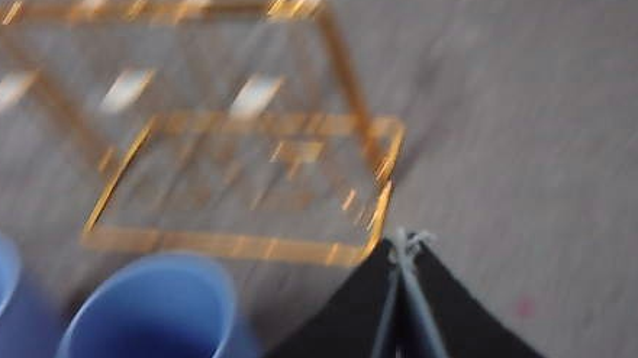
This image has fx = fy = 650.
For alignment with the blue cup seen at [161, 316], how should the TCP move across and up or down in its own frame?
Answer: 13.6 centimeters to the left, then 15.8 centimeters down.
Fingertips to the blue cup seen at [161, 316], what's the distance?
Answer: 27.9 centimeters.
